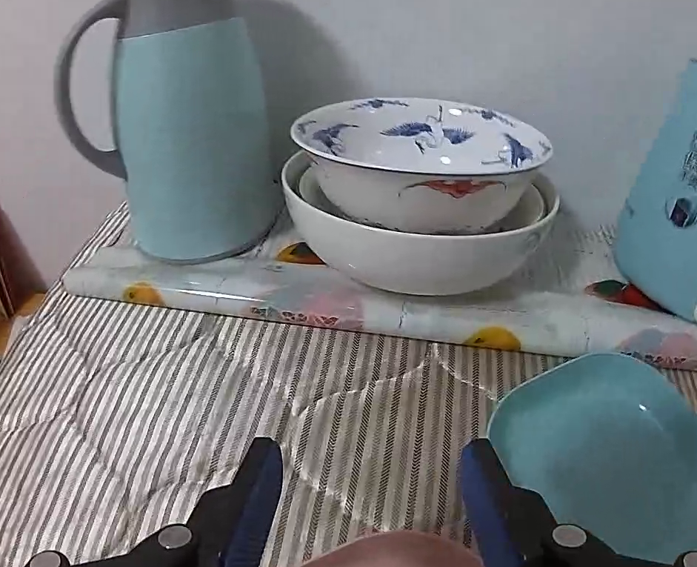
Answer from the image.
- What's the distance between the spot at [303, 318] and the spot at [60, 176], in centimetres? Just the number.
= 41.6
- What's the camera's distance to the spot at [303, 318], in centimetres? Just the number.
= 29.5
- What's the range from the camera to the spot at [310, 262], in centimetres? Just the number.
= 35.0
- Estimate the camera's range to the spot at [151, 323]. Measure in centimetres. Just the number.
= 31.5
